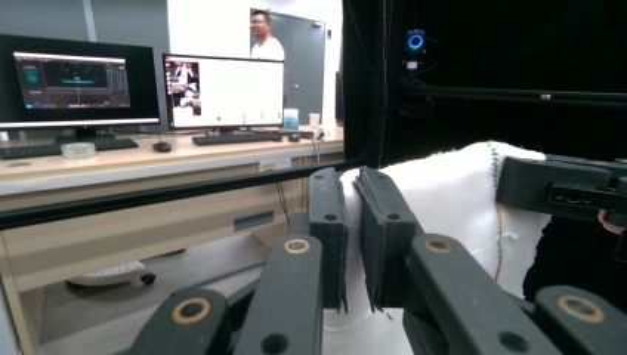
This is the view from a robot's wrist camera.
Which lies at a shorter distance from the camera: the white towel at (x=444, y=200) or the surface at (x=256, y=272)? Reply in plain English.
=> The white towel at (x=444, y=200) is nearer the lens.
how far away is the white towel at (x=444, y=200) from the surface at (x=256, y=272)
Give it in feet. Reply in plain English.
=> Looks like 5.8 feet.
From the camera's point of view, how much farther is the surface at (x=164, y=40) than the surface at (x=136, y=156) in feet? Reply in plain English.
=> 1.4 feet farther.
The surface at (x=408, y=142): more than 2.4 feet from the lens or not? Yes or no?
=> yes
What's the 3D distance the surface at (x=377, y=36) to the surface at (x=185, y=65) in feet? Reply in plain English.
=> I get 2.9 feet.
